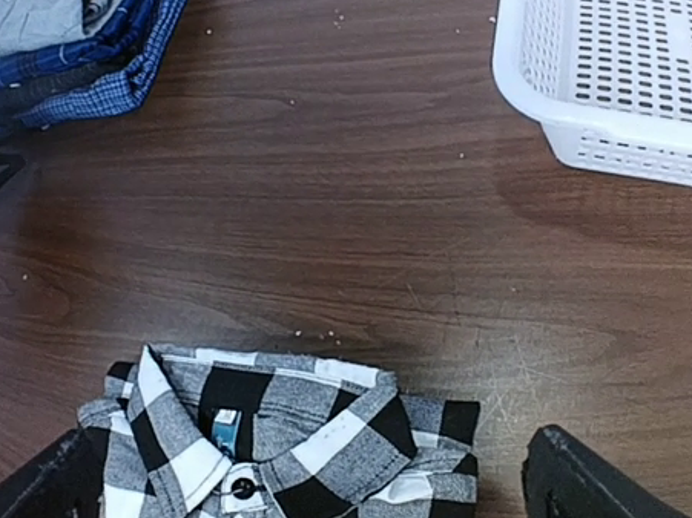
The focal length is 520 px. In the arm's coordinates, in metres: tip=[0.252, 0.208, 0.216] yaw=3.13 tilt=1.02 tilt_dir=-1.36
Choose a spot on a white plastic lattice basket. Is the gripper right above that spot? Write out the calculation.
White plastic lattice basket: pixel (666, 26)
Going straight down, the gripper lands at: (431, 471)
Gap right in the image ≈ 0.233 m
Gap up in the image ≈ 0.281 m
Image right, in the arm's axes = (cos(yaw), sin(yaw)) = (cos(3.13), sin(3.13)) = (-1.000, 0.012)
Image up, in the arm's axes = (-sin(yaw), cos(yaw)) = (-0.012, -1.000)
Move = gap right × image right + gap up × image up = 0.233 × (-1.000, 0.012) + 0.281 × (-0.012, -1.000) = (-0.236, -0.278) m
Target = tip + move = (0.252, 0.208) + (-0.236, -0.278) = (0.016, -0.070) m
Length of the move = √((-0.236)² + (-0.278)²) = 0.365 m
Lined up (within 0.02 m)? 0.365 ≥ 0.02, so no
